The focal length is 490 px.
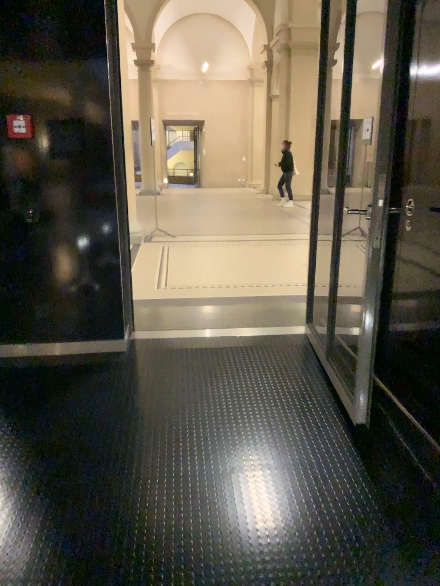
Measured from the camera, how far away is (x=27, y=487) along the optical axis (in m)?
2.11

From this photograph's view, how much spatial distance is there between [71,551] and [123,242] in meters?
2.13

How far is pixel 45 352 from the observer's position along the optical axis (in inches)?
127

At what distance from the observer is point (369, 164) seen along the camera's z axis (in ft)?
6.88

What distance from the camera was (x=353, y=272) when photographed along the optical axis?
2818mm

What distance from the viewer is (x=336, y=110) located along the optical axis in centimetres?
262

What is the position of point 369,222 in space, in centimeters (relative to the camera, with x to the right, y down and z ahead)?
(66, -28, 216)

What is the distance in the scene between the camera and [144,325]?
3.89 m

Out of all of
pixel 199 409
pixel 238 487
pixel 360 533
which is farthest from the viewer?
pixel 199 409

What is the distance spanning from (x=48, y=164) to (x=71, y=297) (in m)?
0.85

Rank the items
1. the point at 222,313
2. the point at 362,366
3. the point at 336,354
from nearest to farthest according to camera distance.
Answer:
the point at 362,366 < the point at 336,354 < the point at 222,313

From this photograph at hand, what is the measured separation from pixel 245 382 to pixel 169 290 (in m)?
1.92

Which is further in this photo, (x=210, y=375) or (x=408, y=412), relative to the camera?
(x=210, y=375)

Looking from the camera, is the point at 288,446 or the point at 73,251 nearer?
the point at 288,446

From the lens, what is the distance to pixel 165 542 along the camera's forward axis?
1.82 metres

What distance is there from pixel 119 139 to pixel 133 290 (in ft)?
5.59

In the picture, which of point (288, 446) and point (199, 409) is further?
point (199, 409)

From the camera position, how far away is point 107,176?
3.19m

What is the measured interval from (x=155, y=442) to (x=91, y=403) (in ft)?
1.77

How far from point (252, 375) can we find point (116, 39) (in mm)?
2322

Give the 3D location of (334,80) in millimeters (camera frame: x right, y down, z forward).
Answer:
(612, -1096, 2598)

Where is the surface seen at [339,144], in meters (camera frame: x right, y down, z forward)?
(0.66, -0.78, 2.67)

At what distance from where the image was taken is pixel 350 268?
2.82m
